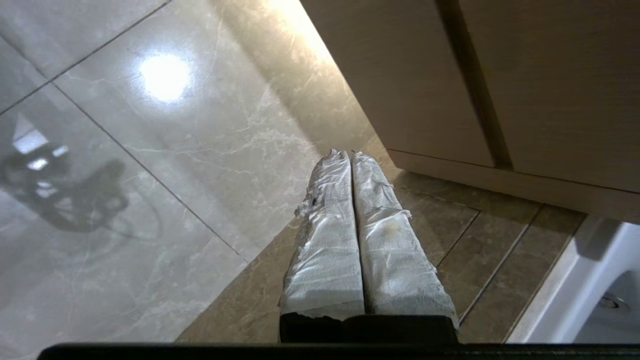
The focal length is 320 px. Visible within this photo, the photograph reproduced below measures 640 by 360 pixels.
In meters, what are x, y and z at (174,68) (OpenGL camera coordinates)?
(-0.311, 0.244, -0.685)

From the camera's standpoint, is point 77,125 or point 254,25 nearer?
point 77,125

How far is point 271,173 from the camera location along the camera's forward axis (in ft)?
2.790

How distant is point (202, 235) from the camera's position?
2.580 ft

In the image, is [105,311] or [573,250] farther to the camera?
[105,311]

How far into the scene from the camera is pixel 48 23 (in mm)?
569

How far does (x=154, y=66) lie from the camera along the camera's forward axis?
26.17 inches

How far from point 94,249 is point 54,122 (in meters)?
0.266

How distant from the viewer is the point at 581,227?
1.511 feet

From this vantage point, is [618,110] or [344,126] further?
[344,126]

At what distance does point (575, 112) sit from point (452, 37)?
6.62 inches

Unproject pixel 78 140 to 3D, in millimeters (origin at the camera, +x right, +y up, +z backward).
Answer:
(-471, 84, -624)

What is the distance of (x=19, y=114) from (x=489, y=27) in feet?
2.507

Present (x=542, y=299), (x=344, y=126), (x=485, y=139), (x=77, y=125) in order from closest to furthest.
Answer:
(x=542, y=299) < (x=485, y=139) < (x=77, y=125) < (x=344, y=126)

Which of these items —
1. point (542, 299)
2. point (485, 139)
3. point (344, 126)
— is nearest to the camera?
point (542, 299)

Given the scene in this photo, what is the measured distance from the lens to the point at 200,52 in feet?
2.313

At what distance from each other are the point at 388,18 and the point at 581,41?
23.8 centimetres

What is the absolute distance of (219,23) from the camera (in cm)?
71.2

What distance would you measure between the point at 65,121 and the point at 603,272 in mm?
943

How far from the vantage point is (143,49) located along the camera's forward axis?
2.128 feet

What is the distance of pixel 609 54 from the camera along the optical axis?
30.1cm

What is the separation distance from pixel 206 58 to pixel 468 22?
551mm

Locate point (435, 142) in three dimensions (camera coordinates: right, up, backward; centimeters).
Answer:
(21.1, 7.4, -59.1)
